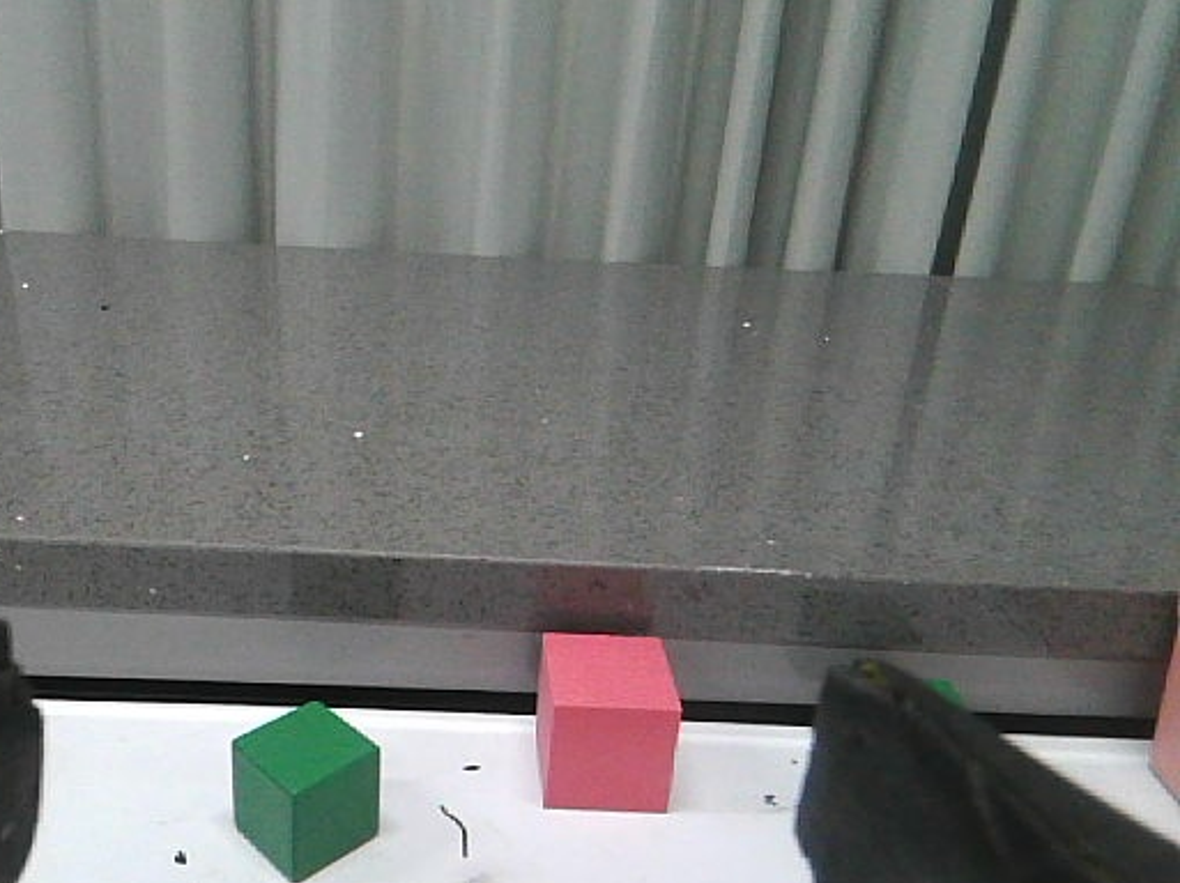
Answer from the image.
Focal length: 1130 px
The green cube near [309, 771] is approximately 74 mm in width.
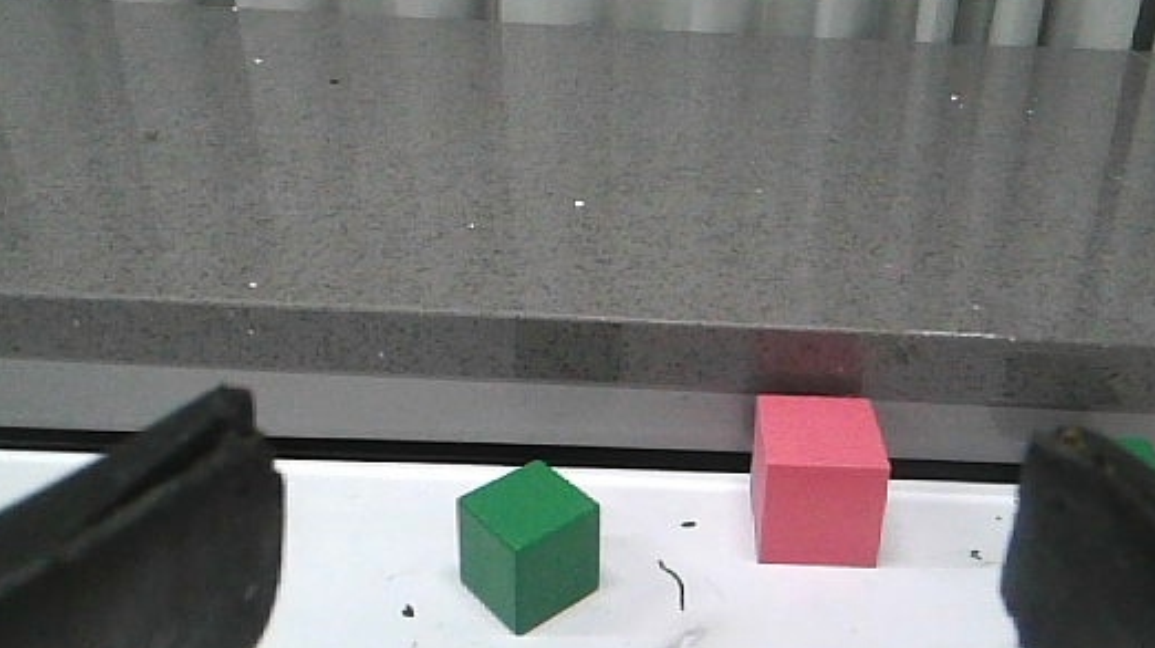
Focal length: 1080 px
The pink cube near [821, 467] is approximately 64 mm in width.
